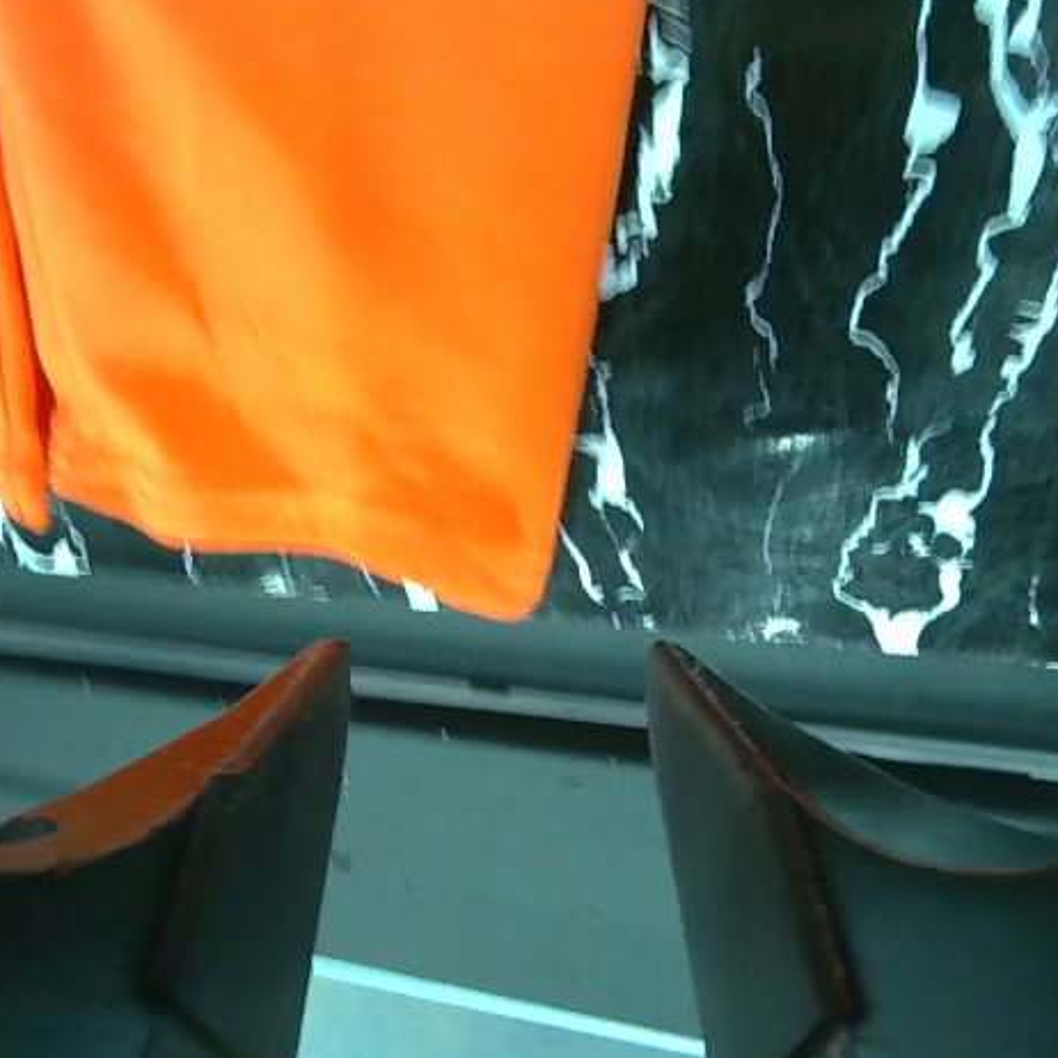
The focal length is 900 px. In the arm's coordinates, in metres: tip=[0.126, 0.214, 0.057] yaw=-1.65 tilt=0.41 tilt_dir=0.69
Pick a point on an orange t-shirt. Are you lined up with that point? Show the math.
Orange t-shirt: at (230, 269)
Where the gripper would land: (555, 539)
Gap right in the picture ≈ -0.063 m
Gap up in the picture ≈ 0.050 m
Picture right, in the arm's axes = (cos(yaw), sin(yaw)) = (cos(-1.65), sin(-1.65)) = (-0.079, -0.997)
Picture up, in the arm's axes = (-sin(yaw), cos(yaw)) = (0.997, -0.079)
Move = gap right × picture right + gap up × picture up = -0.063 × (-0.079, -0.997) + 0.050 × (0.997, -0.079) = (0.055, 0.059) m
Target = tip + move = (0.126, 0.214) + (0.055, 0.059) = (0.181, 0.273) m
Distance to move = √(0.055² + 0.059²) = 0.081 m
Lined up (within 0.02 m)? 0.081 ≥ 0.02, so no
